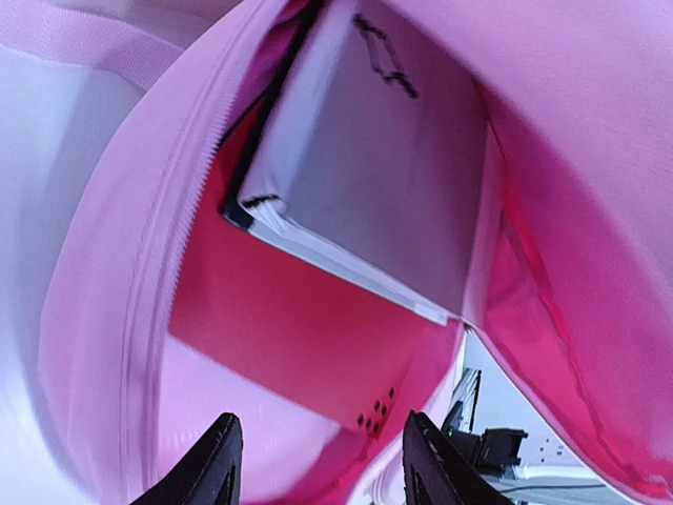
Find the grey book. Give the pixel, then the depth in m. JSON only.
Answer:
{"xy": [368, 158], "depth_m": 0.132}

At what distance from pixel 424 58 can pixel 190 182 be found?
5.04 inches

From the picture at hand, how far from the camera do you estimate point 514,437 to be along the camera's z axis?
45.2 cm

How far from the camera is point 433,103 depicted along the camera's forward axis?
0.16 metres

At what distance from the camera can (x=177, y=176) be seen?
8.1cm

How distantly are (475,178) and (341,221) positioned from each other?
110 millimetres

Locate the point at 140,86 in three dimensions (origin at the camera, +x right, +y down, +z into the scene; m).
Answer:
(-0.082, -0.069, 0.131)

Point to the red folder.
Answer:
[285,326]

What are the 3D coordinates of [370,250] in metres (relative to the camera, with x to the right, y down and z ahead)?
(0.017, 0.002, 0.137)

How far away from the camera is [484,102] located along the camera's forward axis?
19.5 centimetres

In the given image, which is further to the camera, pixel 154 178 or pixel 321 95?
pixel 321 95

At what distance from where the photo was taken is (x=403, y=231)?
0.15 m

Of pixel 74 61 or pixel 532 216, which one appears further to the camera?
pixel 532 216

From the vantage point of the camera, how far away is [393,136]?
140 mm

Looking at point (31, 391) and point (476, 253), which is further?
point (476, 253)

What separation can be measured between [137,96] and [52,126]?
1.61 inches

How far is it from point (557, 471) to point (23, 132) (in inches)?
25.17

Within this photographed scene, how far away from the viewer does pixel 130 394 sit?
0.08 m

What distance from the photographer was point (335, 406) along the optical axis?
0.21m
